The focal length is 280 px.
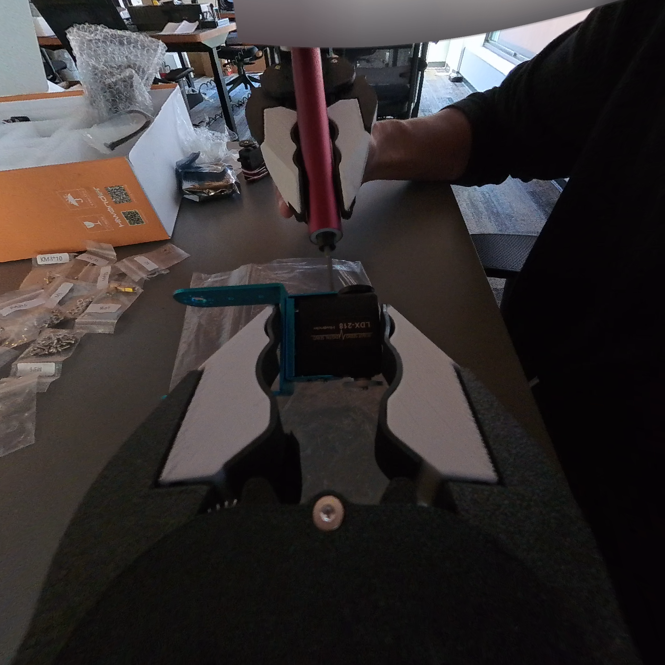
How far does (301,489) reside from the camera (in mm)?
164

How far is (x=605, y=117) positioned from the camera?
223mm

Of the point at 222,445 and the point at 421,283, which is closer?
the point at 222,445

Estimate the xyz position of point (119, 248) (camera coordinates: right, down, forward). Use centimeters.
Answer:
(-24.3, -9.5, 31.8)

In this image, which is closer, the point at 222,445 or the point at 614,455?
the point at 222,445

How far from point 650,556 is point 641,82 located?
314 mm

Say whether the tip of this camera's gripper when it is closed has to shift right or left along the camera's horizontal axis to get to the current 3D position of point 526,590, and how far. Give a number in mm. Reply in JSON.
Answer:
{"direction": "right", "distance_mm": 30}

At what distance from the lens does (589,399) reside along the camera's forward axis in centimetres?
20.8

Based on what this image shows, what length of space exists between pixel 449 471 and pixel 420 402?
0.020 meters

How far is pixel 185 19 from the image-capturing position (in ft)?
6.201

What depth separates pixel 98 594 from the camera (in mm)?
45

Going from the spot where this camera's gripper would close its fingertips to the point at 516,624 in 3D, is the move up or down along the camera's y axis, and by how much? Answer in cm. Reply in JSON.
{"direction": "down", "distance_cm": 5.6}

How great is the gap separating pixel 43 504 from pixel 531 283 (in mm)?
426

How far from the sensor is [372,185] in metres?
0.403

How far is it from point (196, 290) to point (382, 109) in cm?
223.7

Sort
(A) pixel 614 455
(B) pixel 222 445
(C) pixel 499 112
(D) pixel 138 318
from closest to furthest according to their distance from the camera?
(B) pixel 222 445, (A) pixel 614 455, (D) pixel 138 318, (C) pixel 499 112

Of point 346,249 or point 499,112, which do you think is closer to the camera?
point 346,249

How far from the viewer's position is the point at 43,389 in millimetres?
208

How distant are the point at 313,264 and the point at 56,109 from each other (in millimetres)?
523

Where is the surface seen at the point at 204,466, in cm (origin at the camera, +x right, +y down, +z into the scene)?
(-2.9, 3.0, 6.3)

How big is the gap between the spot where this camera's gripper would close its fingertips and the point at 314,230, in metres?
0.046

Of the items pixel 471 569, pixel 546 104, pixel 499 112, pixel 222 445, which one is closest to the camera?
pixel 471 569

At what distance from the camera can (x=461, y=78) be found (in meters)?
3.902

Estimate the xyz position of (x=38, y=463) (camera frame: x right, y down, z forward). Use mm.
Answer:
(-186, 82, 176)

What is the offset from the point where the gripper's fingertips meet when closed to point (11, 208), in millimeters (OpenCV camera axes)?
(-308, -105, 115)

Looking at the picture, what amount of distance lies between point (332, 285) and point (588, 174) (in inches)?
9.24

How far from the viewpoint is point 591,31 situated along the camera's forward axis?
0.254 metres
